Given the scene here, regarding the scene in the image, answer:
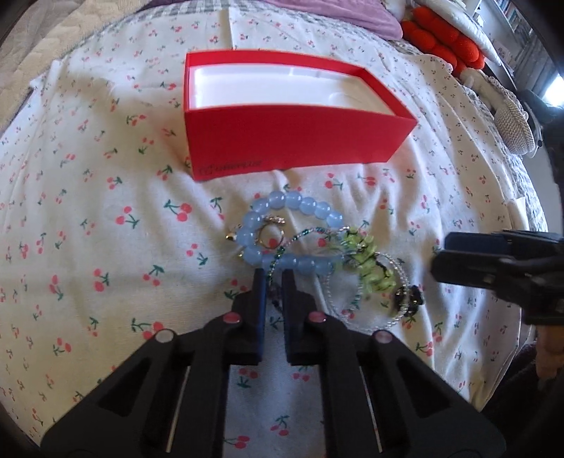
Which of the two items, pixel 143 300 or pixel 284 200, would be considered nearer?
pixel 143 300

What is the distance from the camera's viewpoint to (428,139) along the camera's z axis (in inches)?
9.00

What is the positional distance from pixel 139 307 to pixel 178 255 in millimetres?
39

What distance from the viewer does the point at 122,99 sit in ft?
0.44

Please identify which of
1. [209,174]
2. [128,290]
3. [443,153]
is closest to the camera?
[128,290]

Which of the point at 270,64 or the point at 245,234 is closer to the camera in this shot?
the point at 245,234

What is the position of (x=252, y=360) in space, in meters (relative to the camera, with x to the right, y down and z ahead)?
(-0.007, 0.050, 0.067)

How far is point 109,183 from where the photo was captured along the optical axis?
0.12 m

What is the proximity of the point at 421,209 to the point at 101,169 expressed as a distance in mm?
265

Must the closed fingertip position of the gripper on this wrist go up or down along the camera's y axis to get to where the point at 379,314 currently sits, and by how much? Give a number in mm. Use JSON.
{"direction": "down", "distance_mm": 29}

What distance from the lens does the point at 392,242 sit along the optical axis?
5.81 inches

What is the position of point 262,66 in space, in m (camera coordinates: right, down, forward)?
(-0.009, -0.132, 0.151)

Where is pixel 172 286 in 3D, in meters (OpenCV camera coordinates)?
(-0.055, 0.036, 0.107)

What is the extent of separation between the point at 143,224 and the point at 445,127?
44.8 cm

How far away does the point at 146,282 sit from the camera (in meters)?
0.10

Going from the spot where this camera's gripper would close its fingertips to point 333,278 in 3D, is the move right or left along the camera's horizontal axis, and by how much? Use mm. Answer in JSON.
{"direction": "right", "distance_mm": 39}

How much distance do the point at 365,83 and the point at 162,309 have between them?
0.855ft

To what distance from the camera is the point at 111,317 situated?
0.293 ft

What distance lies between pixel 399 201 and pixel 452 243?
60mm

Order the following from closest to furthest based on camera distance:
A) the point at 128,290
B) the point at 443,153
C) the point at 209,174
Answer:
1. the point at 128,290
2. the point at 209,174
3. the point at 443,153

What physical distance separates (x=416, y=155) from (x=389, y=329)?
181 mm

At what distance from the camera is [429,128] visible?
9.51 inches

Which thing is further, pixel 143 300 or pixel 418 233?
pixel 418 233

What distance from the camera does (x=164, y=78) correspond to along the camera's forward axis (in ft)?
0.56

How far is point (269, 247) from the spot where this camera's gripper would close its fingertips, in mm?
19

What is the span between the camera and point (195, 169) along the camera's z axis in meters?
0.13

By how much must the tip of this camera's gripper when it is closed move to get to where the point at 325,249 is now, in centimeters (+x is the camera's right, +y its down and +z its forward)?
(3.5, -1.7, 0.8)
